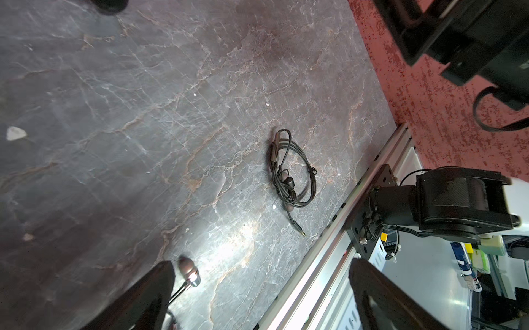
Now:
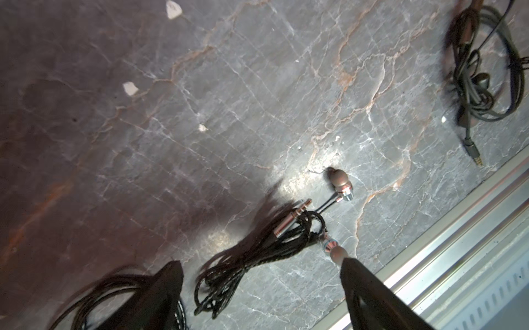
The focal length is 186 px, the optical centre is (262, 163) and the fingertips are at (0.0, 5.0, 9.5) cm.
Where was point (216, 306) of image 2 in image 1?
out of view
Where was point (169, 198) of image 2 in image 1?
out of view
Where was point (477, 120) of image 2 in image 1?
[292, 206]
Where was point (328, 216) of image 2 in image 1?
[179, 305]
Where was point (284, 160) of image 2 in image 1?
[130, 257]
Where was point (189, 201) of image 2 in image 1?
out of view
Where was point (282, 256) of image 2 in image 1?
out of view
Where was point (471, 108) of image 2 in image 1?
[285, 199]
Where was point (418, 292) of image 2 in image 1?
out of view
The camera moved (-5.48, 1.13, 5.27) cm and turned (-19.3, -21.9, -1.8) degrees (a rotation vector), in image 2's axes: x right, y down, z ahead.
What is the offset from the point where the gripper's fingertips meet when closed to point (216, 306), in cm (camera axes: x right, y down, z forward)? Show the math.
Same point in image 1: out of view, so can't triangulate
Depth by eye ≈ 13.3 cm
Right of the camera ≈ -3.3 cm
Down from the camera ≈ 9.6 cm
From the fingertips = (right, down, depth) - fingertips = (-3.3, 9.6, 13.3) - (0.0, 5.0, 9.5) = (-3.3, 4.6, 3.8) cm
Is that point where the fingertips would close? no
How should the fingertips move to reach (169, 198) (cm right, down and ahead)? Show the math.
Same point in image 1: out of view, so can't triangulate
Depth by eye ≈ 11.8 cm
Right of the camera = (x - centre x) × depth / focal length = (169 - 262) × 11.8 / 186 = -5.9 cm
Down from the camera = (y - centre y) × depth / focal length = (198 - 163) × 11.8 / 186 = 2.2 cm
From the fingertips = (right, down, depth) - fingertips = (-5.9, 2.2, 11.8) - (0.0, 5.0, 9.5) = (-5.9, -2.8, 2.3) cm
Is that point where the fingertips would close? no
